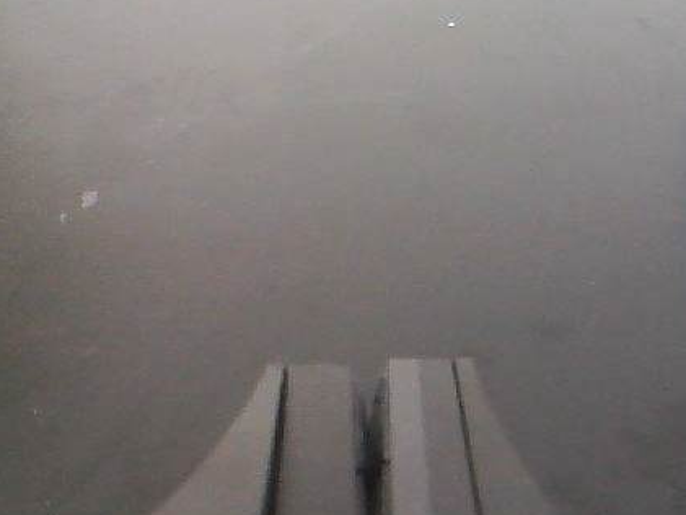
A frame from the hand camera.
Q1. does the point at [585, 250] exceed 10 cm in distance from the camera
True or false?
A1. True.

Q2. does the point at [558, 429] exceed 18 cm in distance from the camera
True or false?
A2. True.

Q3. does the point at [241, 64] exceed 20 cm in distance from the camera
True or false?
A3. True.

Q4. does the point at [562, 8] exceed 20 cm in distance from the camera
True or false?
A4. True.

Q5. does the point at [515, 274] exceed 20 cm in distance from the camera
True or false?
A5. True.

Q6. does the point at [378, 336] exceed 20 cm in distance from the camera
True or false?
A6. True.

